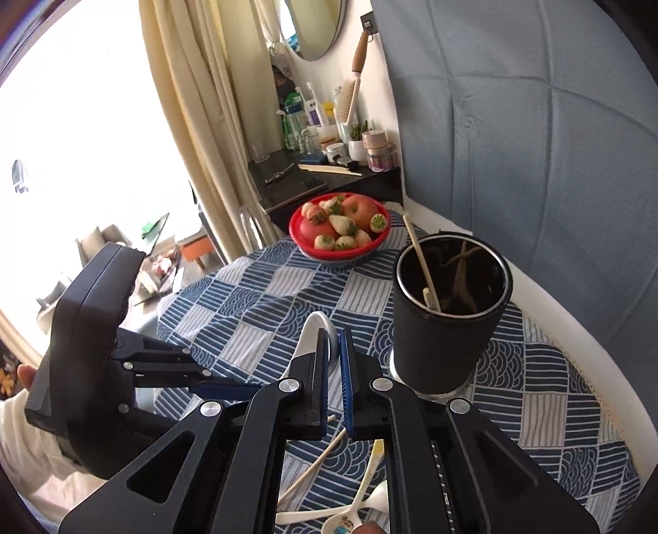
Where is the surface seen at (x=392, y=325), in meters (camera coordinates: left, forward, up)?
(-0.092, 0.351, -0.075)

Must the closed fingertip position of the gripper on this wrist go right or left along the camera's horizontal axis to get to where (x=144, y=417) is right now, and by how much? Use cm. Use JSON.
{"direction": "left", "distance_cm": 10.7}

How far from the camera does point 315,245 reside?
404mm

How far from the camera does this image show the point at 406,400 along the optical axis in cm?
6.7

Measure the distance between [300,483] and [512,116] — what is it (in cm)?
53.8

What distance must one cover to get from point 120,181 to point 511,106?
2.834 meters

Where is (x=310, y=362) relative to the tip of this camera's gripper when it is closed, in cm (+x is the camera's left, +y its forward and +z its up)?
(0.8, -3.6, 0.2)

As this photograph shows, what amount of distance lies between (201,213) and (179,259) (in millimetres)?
1165

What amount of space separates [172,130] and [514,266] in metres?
1.191

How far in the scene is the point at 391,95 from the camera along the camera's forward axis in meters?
0.464

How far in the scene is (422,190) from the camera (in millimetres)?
543

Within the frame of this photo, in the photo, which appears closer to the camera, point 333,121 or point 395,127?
point 395,127

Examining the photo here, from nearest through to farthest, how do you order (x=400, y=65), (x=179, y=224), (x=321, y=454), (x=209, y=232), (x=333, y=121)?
(x=321, y=454) → (x=400, y=65) → (x=333, y=121) → (x=209, y=232) → (x=179, y=224)

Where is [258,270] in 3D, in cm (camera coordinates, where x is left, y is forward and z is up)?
(14.0, 49.4, 0.6)

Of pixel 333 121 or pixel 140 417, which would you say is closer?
pixel 140 417

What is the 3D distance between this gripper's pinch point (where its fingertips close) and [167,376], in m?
0.124

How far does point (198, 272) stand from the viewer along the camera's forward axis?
73.55 inches

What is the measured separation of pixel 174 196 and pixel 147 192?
30.6 cm

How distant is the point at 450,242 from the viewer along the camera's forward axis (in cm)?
22.3

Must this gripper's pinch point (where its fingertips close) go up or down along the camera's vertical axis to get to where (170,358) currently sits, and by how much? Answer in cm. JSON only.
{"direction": "down", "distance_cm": 3.1}

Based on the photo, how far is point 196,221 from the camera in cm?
180.0

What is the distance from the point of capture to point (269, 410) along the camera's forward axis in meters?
0.064

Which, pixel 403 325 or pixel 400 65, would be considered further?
pixel 400 65

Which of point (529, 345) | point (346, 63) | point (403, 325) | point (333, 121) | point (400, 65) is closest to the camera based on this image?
point (403, 325)

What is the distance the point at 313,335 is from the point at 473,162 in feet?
1.343

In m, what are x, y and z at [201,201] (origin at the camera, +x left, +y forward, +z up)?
(0.569, 1.005, 0.322)

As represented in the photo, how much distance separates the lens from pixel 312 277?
1.505ft
